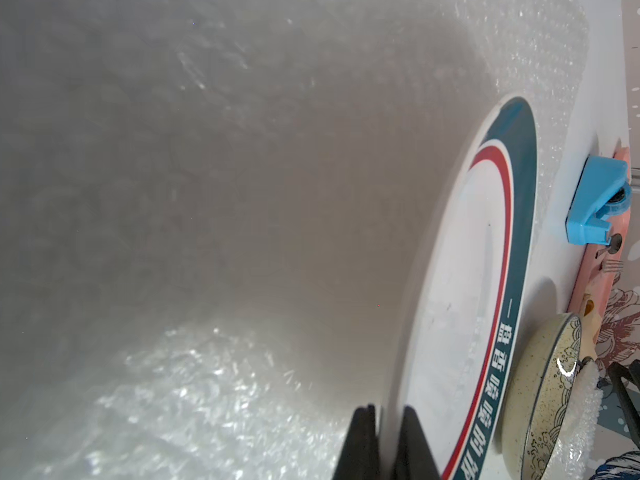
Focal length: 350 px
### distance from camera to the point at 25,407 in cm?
8.4 centimetres.

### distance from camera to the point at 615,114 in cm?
42.7 centimetres.

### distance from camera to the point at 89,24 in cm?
7.4 centimetres.

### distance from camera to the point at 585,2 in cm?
25.3 centimetres.

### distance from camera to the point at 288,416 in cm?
13.1 centimetres.

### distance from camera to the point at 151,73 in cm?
8.1 centimetres.

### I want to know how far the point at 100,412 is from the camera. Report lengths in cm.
9.3 centimetres.

